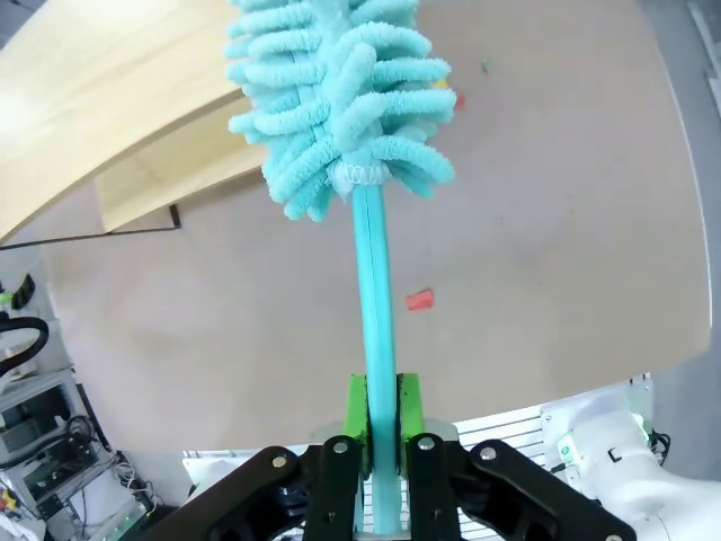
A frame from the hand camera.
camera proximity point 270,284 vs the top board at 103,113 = the top board at 103,113
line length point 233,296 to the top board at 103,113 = 41 centimeters
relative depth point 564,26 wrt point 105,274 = -22 centimeters
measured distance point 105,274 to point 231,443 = 39 centimeters
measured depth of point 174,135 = 41 centimeters
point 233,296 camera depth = 61 centimeters
